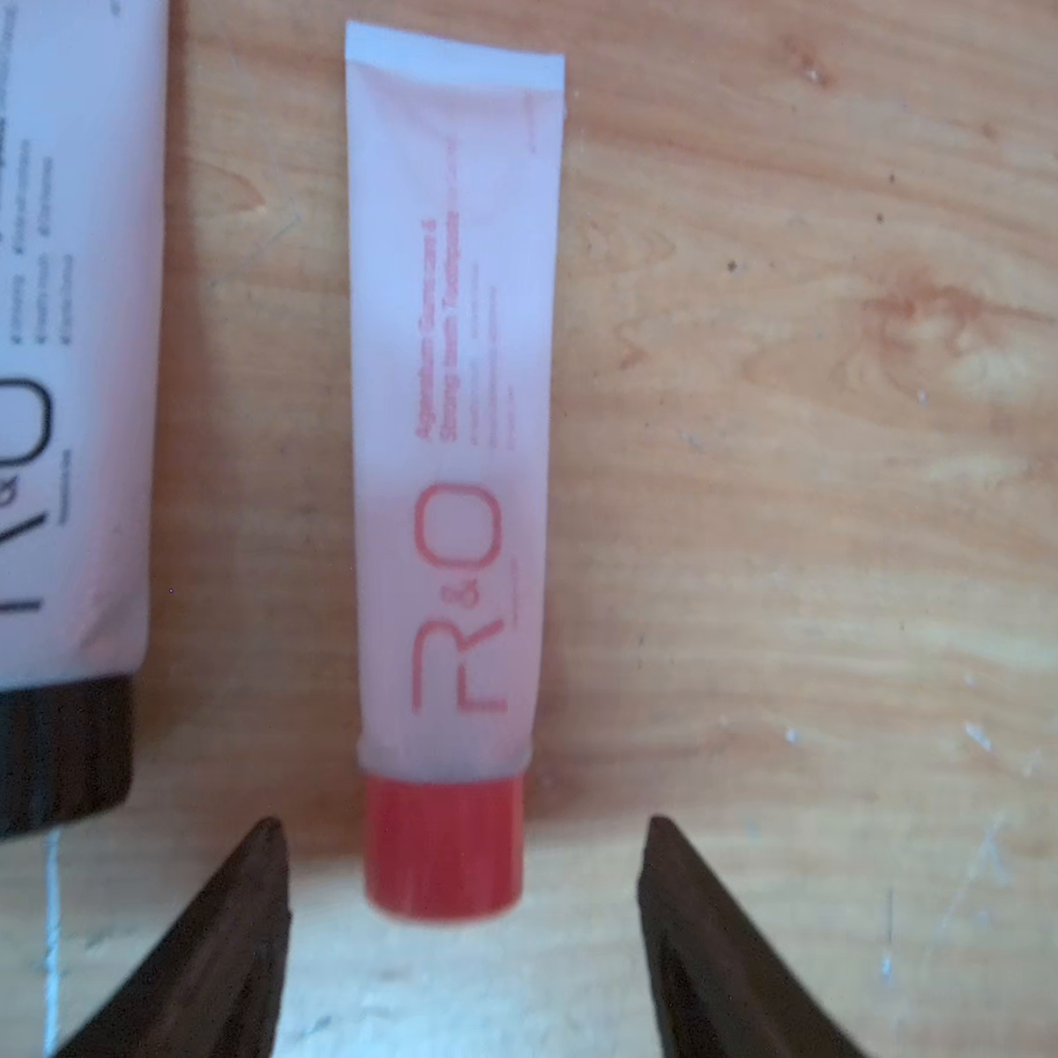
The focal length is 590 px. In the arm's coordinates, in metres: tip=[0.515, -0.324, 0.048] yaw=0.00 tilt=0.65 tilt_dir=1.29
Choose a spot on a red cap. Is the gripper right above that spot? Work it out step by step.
Red cap: pixel (443, 831)
Where the gripper would land: (455, 851)
Error right in the picture ≈ -0.003 m
Error up in the picture ≈ 0.005 m
Picture right, in the arm's axes = (cos(yaw), sin(yaw)) = (cos(0.00), sin(0.00)) = (1.000, 0.000)
Picture up, in the arm's axes = (-sin(yaw), cos(yaw)) = (0.000, 1.000)
Move = error right × picture right + error up × picture up = -0.003 × (1.000, 0.000) + 0.005 × (0.000, 1.000) = (-0.003, 0.005) m
New position = tip + move = (0.515, -0.324) + (-0.003, 0.005) = (0.512, -0.319) m
Distance to move = √((-0.003)² + 0.005²) = 0.006 m
Lined up (within 0.02 m)? 0.006 < 0.02, so yes
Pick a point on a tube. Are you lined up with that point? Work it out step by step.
Tube: pixel (454, 112)
Where the gripper would land: (455, 851)
Error right in the picture ≈ 0.002 m
Error up in the picture ≈ 0.135 m
Picture right, in the arm's axes = (cos(yaw), sin(yaw)) = (cos(0.00), sin(0.00)) = (1.000, 0.000)
Picture up, in the arm's axes = (-sin(yaw), cos(yaw)) = (0.000, 1.000)
Move = error right × picture right + error up × picture up = 0.002 × (1.000, 0.000) + 0.135 × (0.000, 1.000) = (0.002, 0.135) m
New position = tip + move = (0.515, -0.324) + (0.002, 0.135) = (0.517, -0.189) m
Distance to move = √(0.002² + 0.135²) = 0.135 m
Lined up (within 0.02 m)? 0.135 ≥ 0.02, so no
